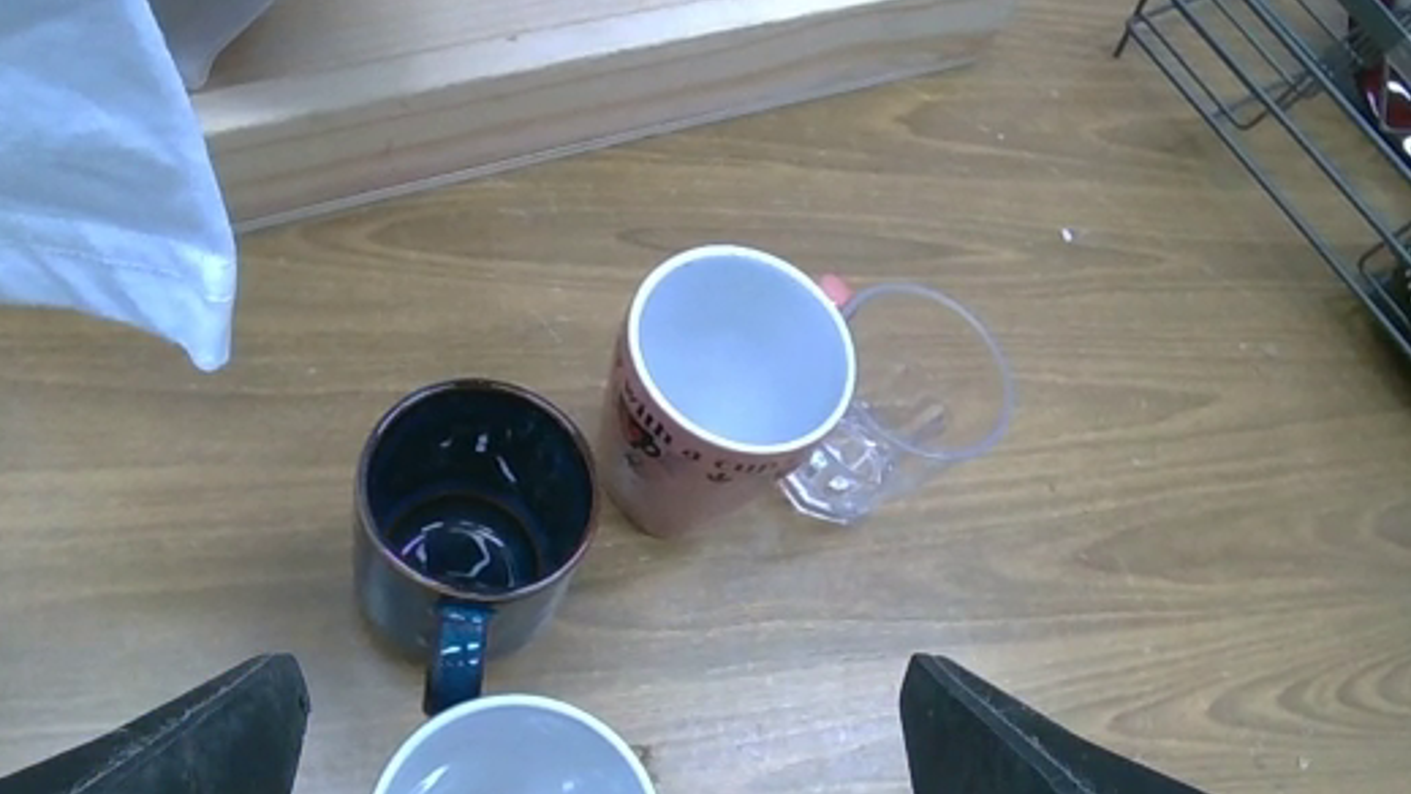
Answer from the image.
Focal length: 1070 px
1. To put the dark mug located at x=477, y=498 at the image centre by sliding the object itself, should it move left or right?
Right.
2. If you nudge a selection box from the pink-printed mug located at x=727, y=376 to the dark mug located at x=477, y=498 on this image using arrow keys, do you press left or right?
Left.
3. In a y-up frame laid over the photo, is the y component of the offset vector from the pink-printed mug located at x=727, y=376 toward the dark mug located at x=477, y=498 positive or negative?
Negative.
